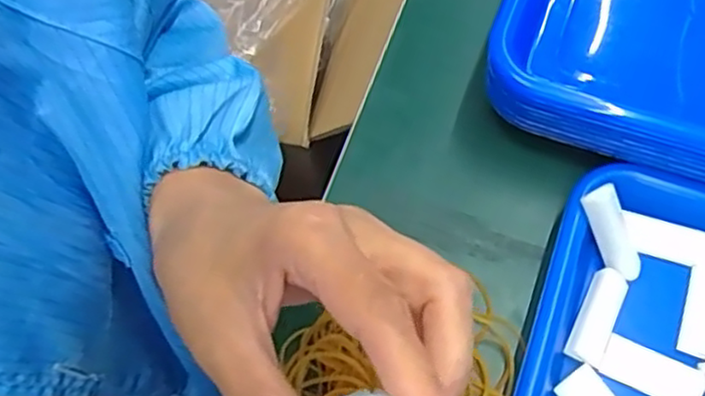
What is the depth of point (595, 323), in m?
0.321
